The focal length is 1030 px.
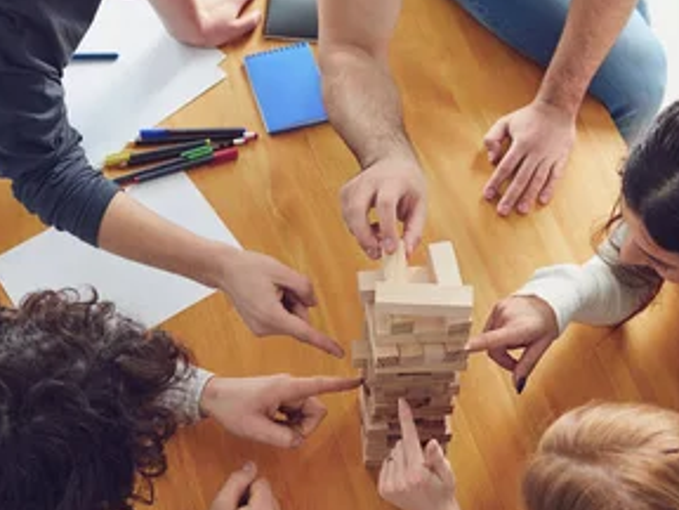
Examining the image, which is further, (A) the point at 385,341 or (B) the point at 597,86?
(B) the point at 597,86

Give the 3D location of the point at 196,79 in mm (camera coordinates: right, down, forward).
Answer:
(-236, -289, 1717)

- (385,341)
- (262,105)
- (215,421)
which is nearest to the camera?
(385,341)

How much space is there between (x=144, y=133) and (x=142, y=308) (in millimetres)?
296

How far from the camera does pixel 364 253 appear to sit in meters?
1.56

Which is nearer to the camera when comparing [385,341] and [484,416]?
[385,341]

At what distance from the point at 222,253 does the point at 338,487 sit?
0.36 meters

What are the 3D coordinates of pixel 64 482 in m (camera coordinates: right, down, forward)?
(-0.30, 0.25, 1.13)

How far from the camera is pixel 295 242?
61.7 inches

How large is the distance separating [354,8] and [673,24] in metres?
1.62

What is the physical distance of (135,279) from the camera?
5.12ft

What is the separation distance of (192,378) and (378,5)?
0.66 meters

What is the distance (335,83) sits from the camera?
160 cm

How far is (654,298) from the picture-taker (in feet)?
4.89

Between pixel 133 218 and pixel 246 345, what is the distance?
25 cm

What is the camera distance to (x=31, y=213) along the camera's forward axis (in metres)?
1.61

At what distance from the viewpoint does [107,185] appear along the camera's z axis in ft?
4.96

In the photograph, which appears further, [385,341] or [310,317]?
[310,317]

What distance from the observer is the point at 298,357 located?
1480mm

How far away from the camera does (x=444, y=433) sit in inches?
54.0

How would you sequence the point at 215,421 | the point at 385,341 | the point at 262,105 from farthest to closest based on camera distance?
the point at 262,105
the point at 215,421
the point at 385,341

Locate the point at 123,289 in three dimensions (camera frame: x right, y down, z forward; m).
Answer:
(-0.33, 0.05, 1.56)

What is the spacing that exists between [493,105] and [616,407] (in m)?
0.70
